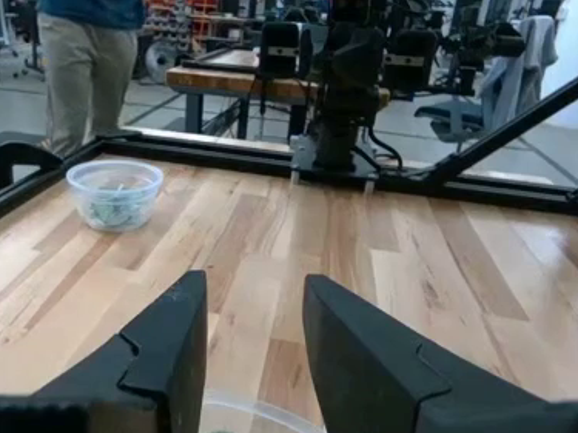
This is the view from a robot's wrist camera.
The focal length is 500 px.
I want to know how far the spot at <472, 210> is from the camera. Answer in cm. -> I'd say 71.4 cm.
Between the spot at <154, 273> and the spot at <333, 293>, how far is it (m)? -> That's roughly 0.387 m.
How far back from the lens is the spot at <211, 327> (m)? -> Its depth is about 0.394 m.
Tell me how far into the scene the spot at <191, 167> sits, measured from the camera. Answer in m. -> It's about 0.749 m away.
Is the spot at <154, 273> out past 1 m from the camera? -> No
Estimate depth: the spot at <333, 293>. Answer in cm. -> 9.5 cm, roughly.
